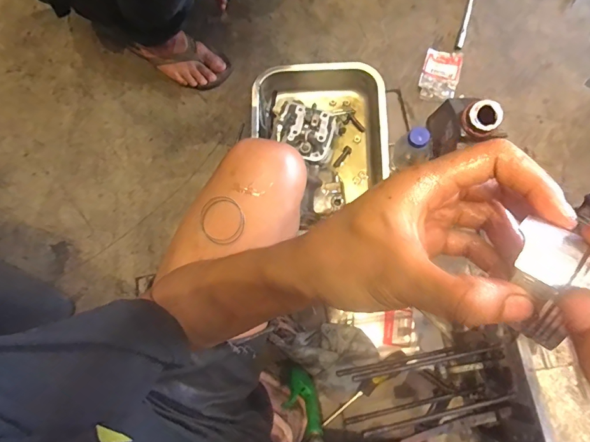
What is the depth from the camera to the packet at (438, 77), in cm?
81.9
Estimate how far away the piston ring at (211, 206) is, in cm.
43.5
